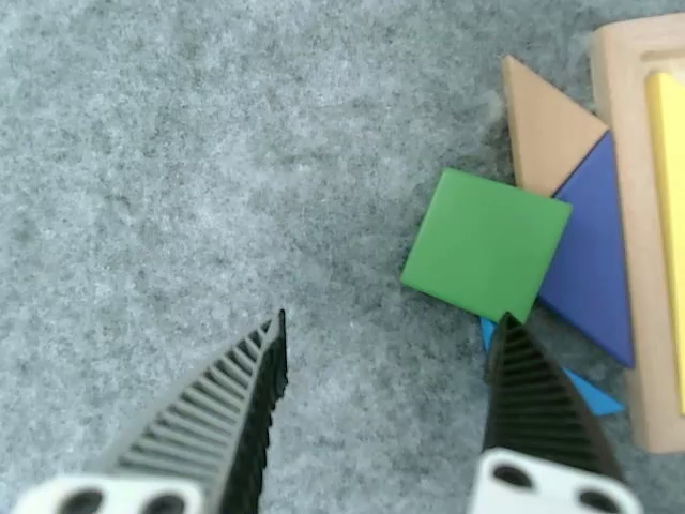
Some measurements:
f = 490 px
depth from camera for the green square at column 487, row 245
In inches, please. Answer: 5.1 in or so.
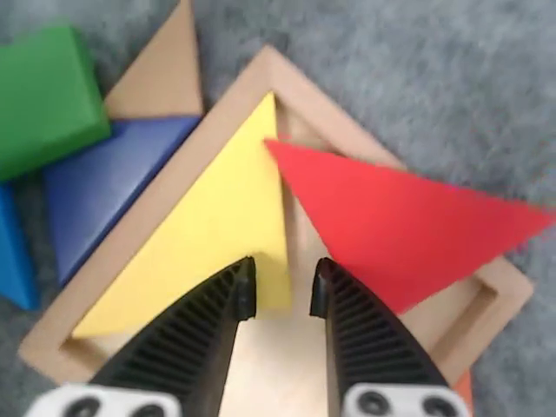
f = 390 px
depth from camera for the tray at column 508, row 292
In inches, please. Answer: 5.5 in or so.
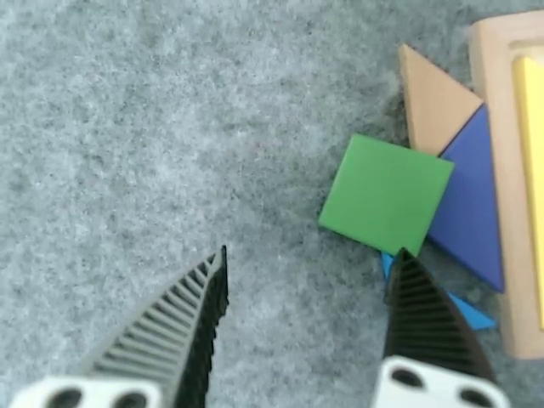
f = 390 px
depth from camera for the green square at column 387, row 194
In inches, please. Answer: 5.1 in or so.
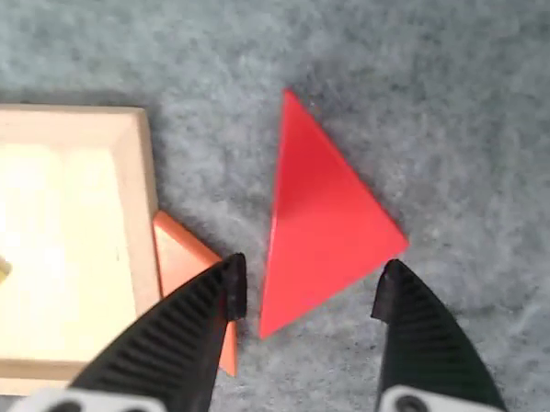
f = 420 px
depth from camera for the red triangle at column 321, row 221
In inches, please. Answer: 5.8 in or so.
